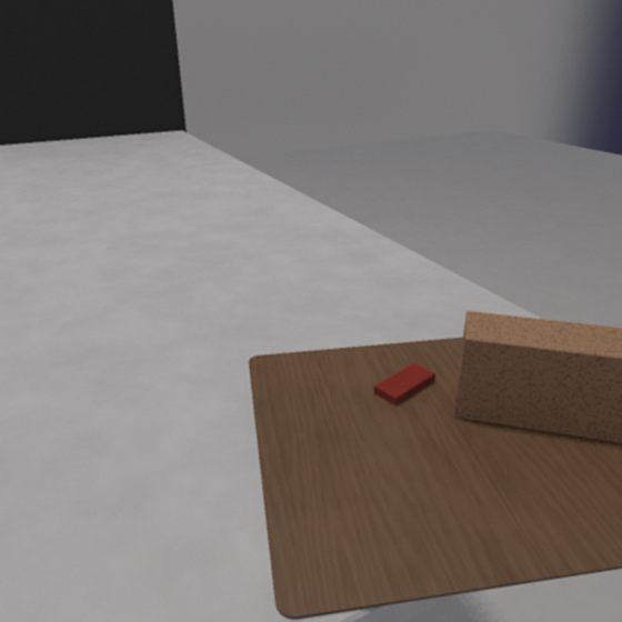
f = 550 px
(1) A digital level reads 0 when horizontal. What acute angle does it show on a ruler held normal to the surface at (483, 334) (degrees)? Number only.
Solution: 89
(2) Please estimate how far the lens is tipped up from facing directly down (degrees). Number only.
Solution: 63
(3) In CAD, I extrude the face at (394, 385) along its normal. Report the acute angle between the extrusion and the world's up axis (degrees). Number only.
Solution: 0
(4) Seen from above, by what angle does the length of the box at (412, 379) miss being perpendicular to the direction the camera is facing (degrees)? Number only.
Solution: 42
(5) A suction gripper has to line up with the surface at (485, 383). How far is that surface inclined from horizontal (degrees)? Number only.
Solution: 90
